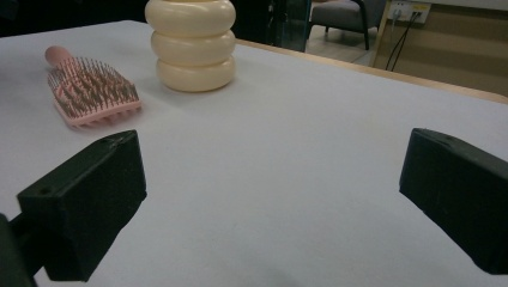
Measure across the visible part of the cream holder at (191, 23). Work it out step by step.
True span ≈ 9.6 cm
Edges: (151, 46), (234, 46)
Span in the image = 234 − 151 = 83 px
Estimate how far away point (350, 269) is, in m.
0.140
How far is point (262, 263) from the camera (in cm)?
14.3
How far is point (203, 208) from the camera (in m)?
0.174
